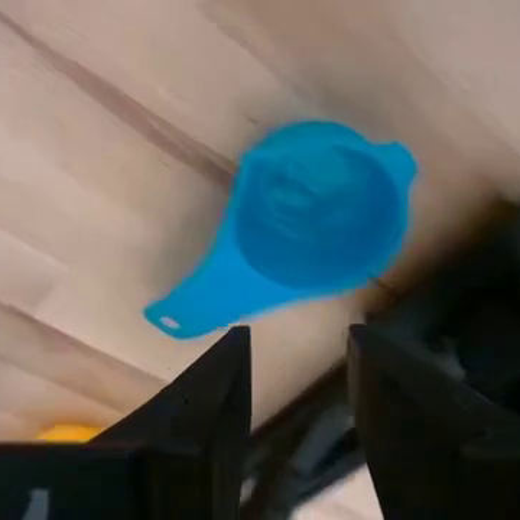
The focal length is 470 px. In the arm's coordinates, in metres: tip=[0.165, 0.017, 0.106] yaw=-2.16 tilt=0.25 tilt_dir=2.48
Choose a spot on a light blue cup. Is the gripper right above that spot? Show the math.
Light blue cup: pixel (315, 217)
Spot straight below the gripper: (289, 165)
Gap right in the picture ~ 0.013 m
Gap up in the picture ~ -0.023 m
Picture right, in the arm's axes = (cos(yaw), sin(yaw)) = (cos(-2.16), sin(-2.16)) = (-0.556, -0.831)
Picture up, in the arm's axes = (-sin(yaw), cos(yaw)) = (0.831, -0.556)
Move = gap right * picture right + gap up * picture up = 0.013 * (-0.556, -0.831) + (-0.023) * (0.831, -0.556) = (-0.026, 0.002) m
Target = tip + move = (0.165, 0.017) + (-0.026, 0.002) = (0.139, 0.019) m
Length of the move = sqrt((-0.026)**2 + 0.002**2) = 0.026 m
Lined up (within 0.02 m)? 0.026 >= 0.02, so no
